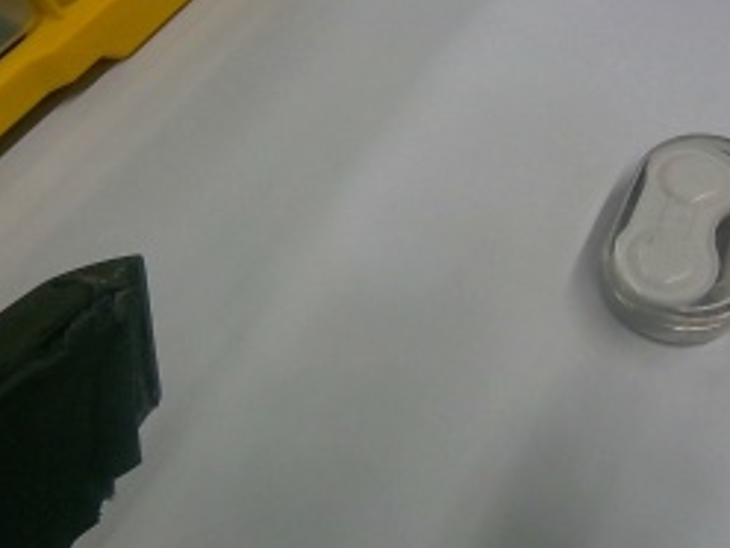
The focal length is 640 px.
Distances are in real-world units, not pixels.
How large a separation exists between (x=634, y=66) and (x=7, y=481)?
0.23 metres

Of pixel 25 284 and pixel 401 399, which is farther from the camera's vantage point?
pixel 25 284

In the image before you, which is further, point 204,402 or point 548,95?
point 548,95

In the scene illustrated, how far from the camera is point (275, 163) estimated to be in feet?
0.75

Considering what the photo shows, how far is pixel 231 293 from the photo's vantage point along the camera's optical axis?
0.20 m

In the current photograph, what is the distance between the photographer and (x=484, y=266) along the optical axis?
0.19 meters

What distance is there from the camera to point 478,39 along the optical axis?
0.24 m

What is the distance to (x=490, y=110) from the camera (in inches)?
8.85

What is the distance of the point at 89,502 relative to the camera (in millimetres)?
74

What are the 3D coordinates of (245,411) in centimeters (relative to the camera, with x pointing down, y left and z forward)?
(3.8, 3.3, 18.3)

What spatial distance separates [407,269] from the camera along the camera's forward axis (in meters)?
0.20

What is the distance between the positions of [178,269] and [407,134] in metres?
0.09

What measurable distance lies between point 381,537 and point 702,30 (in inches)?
8.28

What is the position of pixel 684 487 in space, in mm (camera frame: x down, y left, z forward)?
(53, -80, 155)

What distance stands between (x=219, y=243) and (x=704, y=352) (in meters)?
0.15

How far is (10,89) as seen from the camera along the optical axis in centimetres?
23.6

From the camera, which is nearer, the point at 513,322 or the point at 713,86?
the point at 513,322

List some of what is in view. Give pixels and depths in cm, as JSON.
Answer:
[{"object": "case", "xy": [687, 237], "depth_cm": 16.9}]
